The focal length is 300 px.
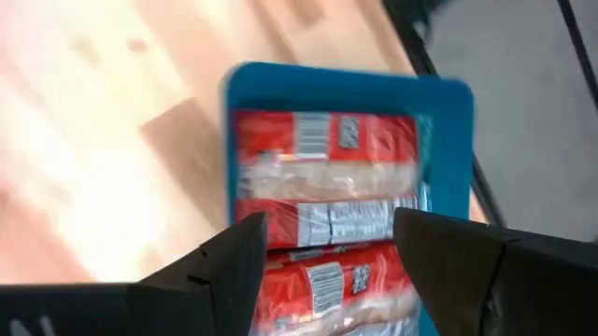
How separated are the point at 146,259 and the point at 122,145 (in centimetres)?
9.0

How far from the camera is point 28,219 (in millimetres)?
209

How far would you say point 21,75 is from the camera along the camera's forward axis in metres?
0.20

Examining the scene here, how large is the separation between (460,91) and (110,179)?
0.28 meters

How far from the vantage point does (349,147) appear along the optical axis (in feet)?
0.78

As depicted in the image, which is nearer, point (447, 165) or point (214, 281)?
point (214, 281)

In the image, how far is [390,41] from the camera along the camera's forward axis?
28.4 centimetres

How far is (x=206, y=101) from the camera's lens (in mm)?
242

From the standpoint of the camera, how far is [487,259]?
63 millimetres

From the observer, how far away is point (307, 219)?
0.23 meters

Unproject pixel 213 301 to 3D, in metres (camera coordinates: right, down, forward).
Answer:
(-0.019, 0.028, 0.065)

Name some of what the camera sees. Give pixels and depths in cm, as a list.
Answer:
- packets [322, 154]: 23.0 cm

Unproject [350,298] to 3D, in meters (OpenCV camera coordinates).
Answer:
(0.040, 0.104, 0.246)

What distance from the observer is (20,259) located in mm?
208

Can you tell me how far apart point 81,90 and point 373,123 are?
0.22m

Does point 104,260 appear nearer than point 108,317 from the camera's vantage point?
No

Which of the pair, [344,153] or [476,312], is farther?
[344,153]

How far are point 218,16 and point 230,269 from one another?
226 mm
